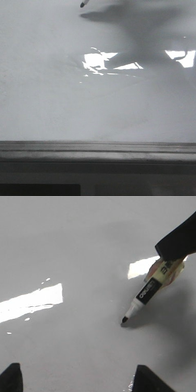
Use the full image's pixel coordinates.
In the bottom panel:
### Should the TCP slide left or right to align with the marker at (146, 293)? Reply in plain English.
I'm going with right.

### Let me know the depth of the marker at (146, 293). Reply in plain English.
I'd estimate 27.8 cm.

